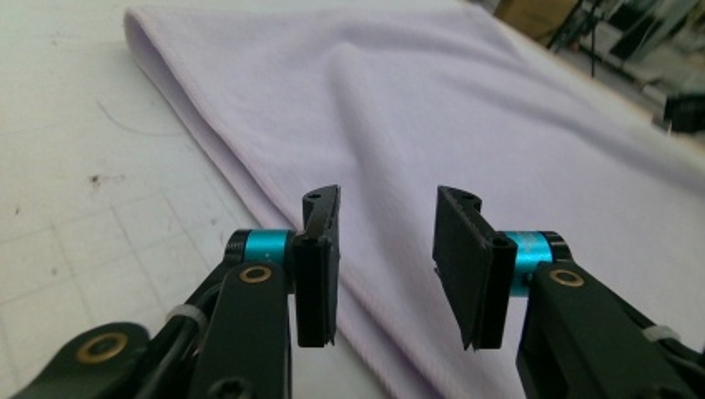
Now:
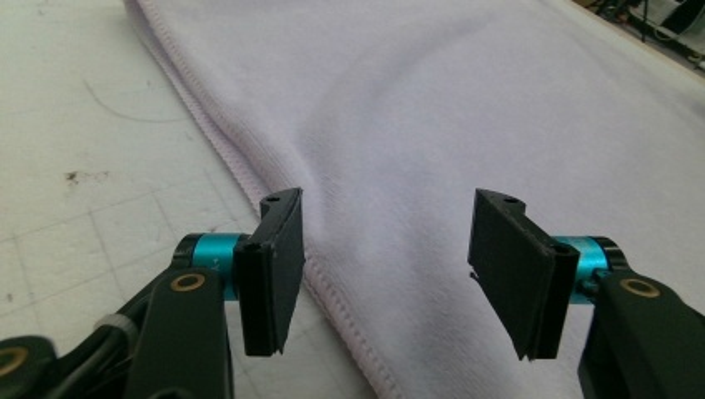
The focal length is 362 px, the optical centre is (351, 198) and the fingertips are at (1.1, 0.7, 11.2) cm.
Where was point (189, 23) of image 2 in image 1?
[192, 50]
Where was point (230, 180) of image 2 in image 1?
[223, 183]
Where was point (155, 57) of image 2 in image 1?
[154, 82]
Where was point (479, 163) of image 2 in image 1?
[429, 171]
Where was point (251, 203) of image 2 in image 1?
[243, 201]
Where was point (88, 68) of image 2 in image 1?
[100, 91]
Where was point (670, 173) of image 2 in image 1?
[592, 180]
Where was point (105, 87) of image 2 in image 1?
[115, 106]
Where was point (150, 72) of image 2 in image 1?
[152, 94]
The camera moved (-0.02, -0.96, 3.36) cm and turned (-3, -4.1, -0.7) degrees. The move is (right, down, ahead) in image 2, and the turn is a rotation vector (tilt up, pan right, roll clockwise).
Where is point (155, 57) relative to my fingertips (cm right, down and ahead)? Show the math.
Same point in image 1: (154, 82)
Lens distortion: small
Corrected for the turn = (154, 82) rotated by (3, 4.1, 0.7) degrees = (185, 63)
Parallax in x = 185 - 155 = 30 px
Pixels from centre = 185 - 351 = -166 px
Depth = (focal length × move right - pixels from centre × move ahead) / parallax = (362 × (-0.02) - (-166) × 3.36) / 30 = (-7.24 - (-557.76)) / 30 = 550.52 / 30 = 18.4 cm
Right of the camera = (x - centre x) × depth / focal length = (155 - 351) × 18.4 / 362 = -10.0 cm
Down from the camera = (y - centre y) × depth / focal length = (57 - 198) × 18.4 / 362 = -7.2 cm
Offset = (right, down, depth) - fingertips = (-10.0, -7.2, 18.4) - (1.1, 0.7, 11.2) = (-11.1, -7.9, 7.2) cm
Between the fingers? no
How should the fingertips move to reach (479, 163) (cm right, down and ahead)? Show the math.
Same point in image 1: (429, 171)
Lens distortion: small
Corrected for the turn = (429, 171) rotated by (3, 4.1, 0.7) degrees = (458, 152)
Parallax in x = 458 - 479 = -21 px
Pixels from centre = 458 - 351 = 107 px
Depth = (focal length × move right - pixels from centre × move ahead) / parallax = (362 × (-0.02) - 107 × 3.36) / (-21) = (-7.24 - 359.52) / (-21) = -366.76 / (-21) = 17.5 cm
Right of the camera = (x - centre x) × depth / focal length = (479 - 351) × 17.5 / 362 = 6.2 cm
Down from the camera = (y - centre y) × depth / focal length = (163 - 198) × 17.5 / 362 = -1.7 cm
Offset = (right, down, depth) - fingertips = (6.2, -1.7, 17.5) - (1.1, 0.7, 11.2) = (5.1, -2.4, 6.3) cm
Between the fingers? no
